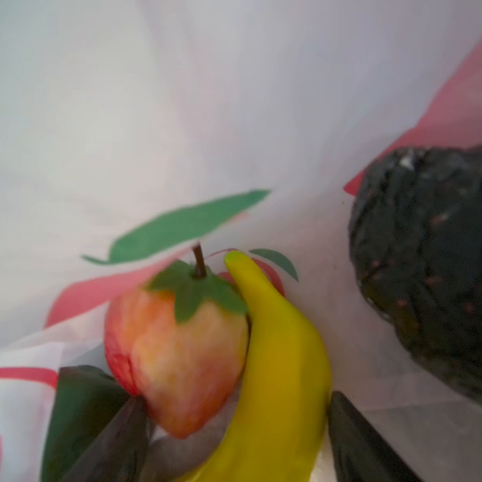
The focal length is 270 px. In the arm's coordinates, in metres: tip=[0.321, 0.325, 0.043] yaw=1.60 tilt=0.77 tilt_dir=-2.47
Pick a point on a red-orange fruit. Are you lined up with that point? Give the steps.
Red-orange fruit: pixel (175, 354)
Going straight down, the gripper lands at: (231, 403)
Error right in the picture ≈ -0.012 m
Error up in the picture ≈ 0.017 m
Picture right, in the arm's axes = (cos(yaw), sin(yaw)) = (cos(1.60), sin(1.60)) = (-0.029, 1.000)
Picture up, in the arm's axes = (-sin(yaw), cos(yaw)) = (-1.000, -0.029)
Move = error right × picture right + error up × picture up = -0.012 × (-0.029, 1.000) + 0.017 × (-1.000, -0.029) = (-0.017, -0.012) m
Goal = tip + move = (0.321, 0.325) + (-0.017, -0.012) = (0.304, 0.313) m
Distance to move = √((-0.017)² + (-0.012)²) = 0.021 m
Lined up (within 0.02 m)? 0.021 ≥ 0.02, so no
